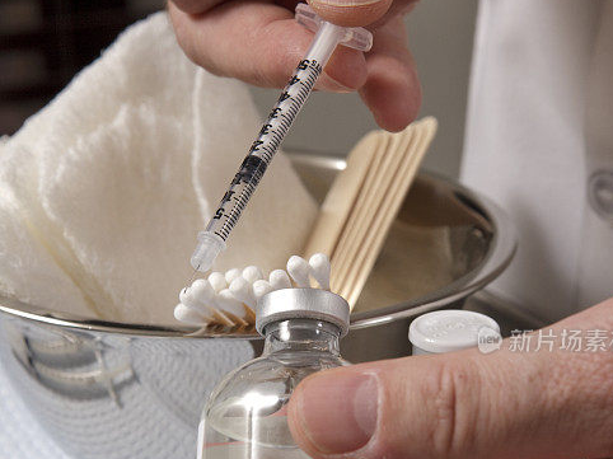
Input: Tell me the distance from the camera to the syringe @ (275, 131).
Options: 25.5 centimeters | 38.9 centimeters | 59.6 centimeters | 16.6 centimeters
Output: 38.9 centimeters
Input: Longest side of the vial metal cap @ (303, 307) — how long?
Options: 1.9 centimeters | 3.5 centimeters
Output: 1.9 centimeters
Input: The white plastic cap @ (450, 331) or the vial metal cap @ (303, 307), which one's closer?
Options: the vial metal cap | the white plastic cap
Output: the vial metal cap
